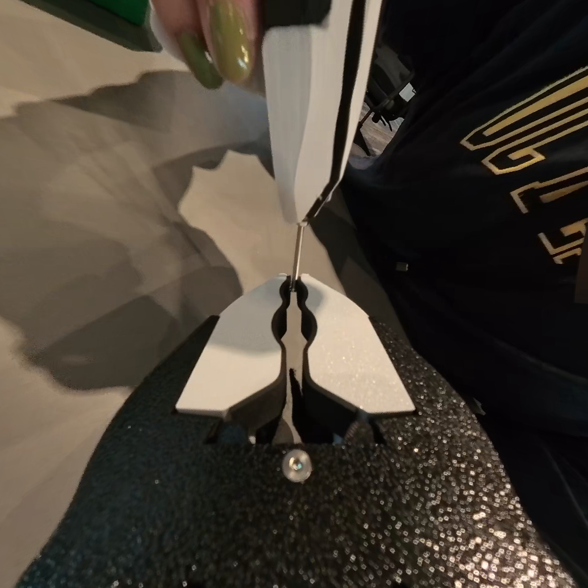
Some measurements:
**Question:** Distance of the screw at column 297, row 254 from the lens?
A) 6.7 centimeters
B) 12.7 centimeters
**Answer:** B)

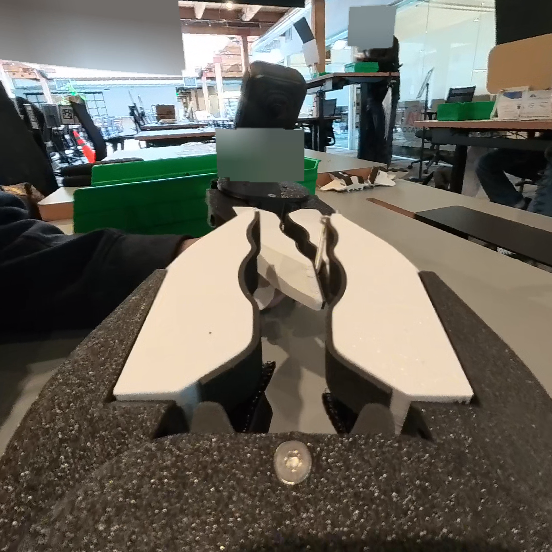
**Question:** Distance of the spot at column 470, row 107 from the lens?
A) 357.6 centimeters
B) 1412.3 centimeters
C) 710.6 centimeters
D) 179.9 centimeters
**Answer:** D)

